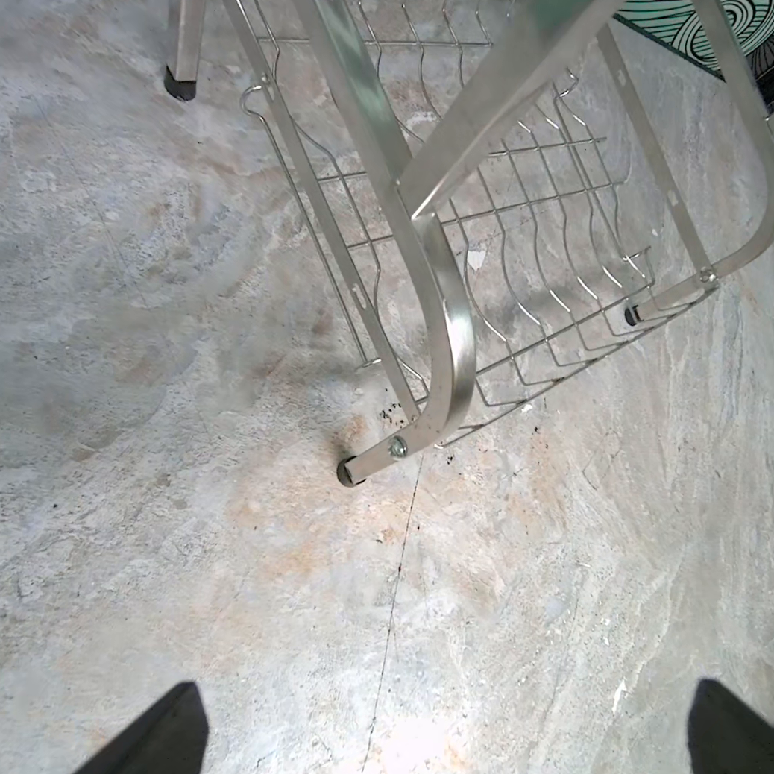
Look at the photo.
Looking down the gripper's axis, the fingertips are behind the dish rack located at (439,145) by 3.7 inches.
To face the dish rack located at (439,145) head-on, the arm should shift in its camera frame up.
